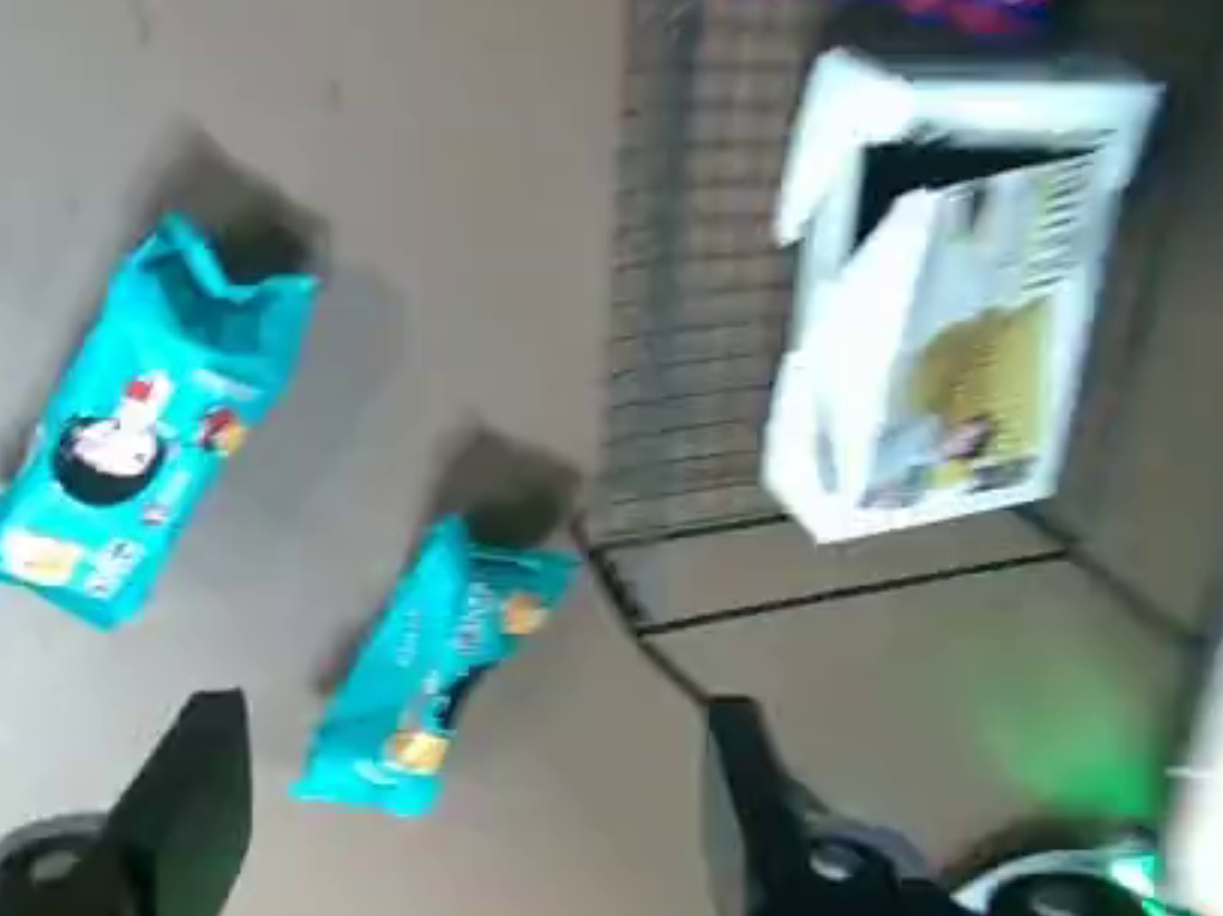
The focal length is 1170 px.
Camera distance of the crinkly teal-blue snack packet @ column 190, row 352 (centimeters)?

roughly 31.9 cm

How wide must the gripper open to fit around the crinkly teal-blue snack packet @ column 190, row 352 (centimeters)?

roughly 5.1 cm

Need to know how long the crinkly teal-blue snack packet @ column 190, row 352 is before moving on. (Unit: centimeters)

roughly 11.0 cm

